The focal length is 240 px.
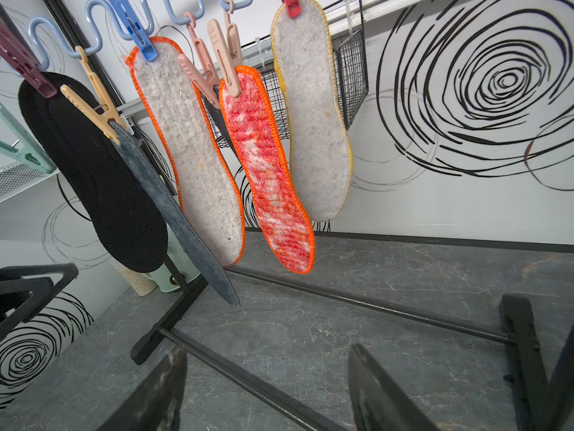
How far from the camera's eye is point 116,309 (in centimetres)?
62.7

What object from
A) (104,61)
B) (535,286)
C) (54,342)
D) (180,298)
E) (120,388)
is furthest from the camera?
(104,61)

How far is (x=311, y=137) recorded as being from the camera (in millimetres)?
255

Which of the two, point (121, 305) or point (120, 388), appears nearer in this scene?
point (120, 388)

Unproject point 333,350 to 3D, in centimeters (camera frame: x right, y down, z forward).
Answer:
(7.2, 19.8, 38.6)

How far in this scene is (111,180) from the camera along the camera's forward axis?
9.08 inches

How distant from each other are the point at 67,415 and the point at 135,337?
0.505 ft

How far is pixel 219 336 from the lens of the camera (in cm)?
46.6

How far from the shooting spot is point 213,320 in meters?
0.500

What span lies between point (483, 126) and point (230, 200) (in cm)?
42.6

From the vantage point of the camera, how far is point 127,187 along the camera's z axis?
0.786 feet

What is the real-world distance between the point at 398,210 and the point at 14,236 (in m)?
0.909

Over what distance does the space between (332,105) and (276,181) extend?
0.089m

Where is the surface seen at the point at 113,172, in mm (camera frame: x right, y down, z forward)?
(-175, -41, 229)

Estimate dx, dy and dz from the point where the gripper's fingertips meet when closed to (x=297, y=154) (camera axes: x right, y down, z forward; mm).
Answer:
(18, -113, 168)

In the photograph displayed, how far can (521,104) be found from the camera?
15.15 inches

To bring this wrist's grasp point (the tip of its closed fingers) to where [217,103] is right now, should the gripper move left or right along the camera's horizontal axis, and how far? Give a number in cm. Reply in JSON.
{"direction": "left", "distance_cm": 6.2}

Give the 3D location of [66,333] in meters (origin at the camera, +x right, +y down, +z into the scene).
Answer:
(-0.612, 0.305, 0.619)

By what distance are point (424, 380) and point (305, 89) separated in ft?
1.189

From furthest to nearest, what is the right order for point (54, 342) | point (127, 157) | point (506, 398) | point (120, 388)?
point (54, 342) > point (120, 388) > point (506, 398) > point (127, 157)

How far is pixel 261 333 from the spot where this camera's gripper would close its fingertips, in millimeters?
384

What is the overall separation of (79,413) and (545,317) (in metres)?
0.763

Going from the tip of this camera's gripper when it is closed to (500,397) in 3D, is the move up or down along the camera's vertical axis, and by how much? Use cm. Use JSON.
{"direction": "down", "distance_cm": 14.3}

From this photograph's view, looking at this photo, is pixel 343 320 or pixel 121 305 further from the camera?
pixel 121 305

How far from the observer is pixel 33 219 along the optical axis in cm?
56.1

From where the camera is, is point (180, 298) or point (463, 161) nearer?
point (463, 161)

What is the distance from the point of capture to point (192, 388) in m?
0.399
